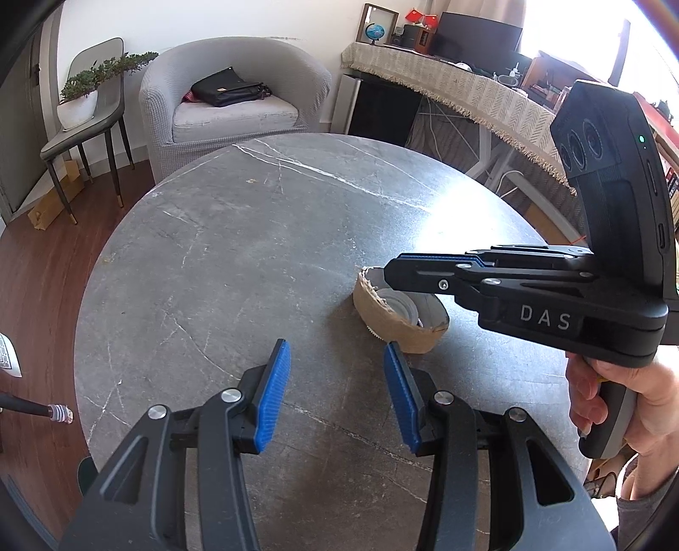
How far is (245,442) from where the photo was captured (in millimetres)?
63

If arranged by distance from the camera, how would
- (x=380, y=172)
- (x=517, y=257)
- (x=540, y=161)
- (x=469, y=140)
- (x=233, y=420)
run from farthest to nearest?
(x=469, y=140), (x=540, y=161), (x=380, y=172), (x=517, y=257), (x=233, y=420)

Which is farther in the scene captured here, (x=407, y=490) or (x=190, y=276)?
(x=190, y=276)

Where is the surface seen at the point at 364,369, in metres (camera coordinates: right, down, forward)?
(0.014, 0.046, 0.131)

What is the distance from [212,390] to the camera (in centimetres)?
10.7

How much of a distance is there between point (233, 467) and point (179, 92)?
1288 millimetres

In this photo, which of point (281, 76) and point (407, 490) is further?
point (281, 76)

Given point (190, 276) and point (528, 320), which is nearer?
point (528, 320)

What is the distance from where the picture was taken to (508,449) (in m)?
0.049

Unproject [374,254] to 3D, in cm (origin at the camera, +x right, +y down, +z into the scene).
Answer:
(2.7, -1.8, 18.4)

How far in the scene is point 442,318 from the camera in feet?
0.458

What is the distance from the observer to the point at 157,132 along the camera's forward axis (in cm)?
60.7

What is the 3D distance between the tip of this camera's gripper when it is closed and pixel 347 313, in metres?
0.026

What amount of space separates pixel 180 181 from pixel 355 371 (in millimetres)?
220

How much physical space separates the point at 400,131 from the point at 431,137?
20.1 cm

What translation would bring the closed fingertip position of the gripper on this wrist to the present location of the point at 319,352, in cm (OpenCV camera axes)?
(-0.9, 0.3, 0.1)

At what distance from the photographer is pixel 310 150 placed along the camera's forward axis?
0.892 feet

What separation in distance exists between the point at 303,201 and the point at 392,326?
13.0cm

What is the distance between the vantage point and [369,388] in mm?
125

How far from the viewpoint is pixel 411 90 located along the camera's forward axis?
3.966 ft

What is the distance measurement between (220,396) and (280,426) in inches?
1.71

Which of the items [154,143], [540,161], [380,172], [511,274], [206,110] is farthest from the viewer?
[206,110]

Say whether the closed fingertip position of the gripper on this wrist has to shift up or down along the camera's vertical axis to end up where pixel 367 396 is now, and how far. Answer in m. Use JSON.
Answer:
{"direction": "down", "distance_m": 0.023}

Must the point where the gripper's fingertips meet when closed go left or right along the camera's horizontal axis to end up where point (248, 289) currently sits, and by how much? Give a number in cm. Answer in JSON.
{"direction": "left", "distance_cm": 5.2}

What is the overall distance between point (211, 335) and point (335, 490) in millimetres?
99

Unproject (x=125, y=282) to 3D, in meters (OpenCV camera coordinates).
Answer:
(-0.138, 0.001, 0.128)

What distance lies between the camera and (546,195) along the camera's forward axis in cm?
75.6
